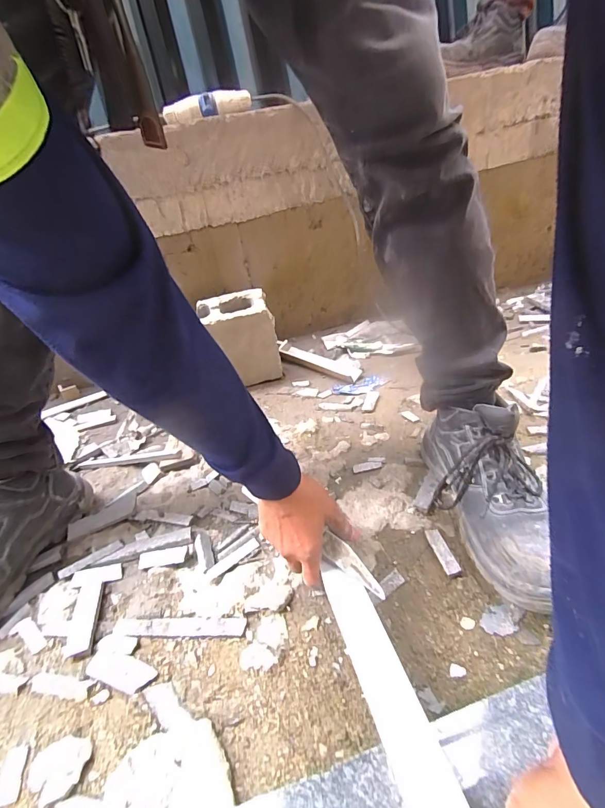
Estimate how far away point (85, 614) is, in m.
0.462
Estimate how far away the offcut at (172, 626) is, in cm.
44.3
